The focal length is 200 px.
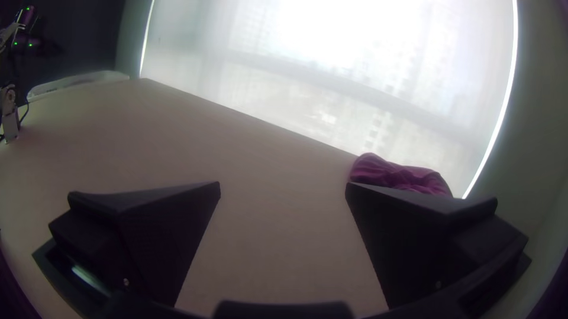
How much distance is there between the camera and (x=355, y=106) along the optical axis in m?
0.732

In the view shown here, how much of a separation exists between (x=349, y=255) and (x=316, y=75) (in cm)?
66.2

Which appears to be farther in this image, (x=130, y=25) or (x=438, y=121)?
(x=130, y=25)

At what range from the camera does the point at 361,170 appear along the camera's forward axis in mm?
404

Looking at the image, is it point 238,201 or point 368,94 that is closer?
point 238,201

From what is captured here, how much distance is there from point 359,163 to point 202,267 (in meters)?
0.367

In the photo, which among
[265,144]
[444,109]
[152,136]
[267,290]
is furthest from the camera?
[444,109]

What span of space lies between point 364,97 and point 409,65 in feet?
0.725

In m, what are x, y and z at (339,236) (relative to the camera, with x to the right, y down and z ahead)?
(0.077, 0.142, 0.252)

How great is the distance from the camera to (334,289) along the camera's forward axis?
170mm

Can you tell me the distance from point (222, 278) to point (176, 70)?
42.71 inches

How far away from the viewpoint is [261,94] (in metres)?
0.848

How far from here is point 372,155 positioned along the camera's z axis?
457 mm

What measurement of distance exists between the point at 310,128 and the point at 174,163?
1.913ft

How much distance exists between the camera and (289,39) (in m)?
0.749

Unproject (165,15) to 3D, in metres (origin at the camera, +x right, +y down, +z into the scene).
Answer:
(-0.694, -0.706, 0.883)

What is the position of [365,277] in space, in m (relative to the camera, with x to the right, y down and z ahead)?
(0.098, 0.173, 0.187)

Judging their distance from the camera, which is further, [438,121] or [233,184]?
[438,121]

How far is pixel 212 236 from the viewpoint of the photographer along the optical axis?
0.675 feet

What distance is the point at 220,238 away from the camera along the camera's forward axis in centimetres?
20.6

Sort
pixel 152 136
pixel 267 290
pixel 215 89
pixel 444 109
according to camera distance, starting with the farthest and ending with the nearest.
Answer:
pixel 215 89
pixel 444 109
pixel 152 136
pixel 267 290

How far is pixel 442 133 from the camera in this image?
604 mm

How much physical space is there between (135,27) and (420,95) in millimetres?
1738
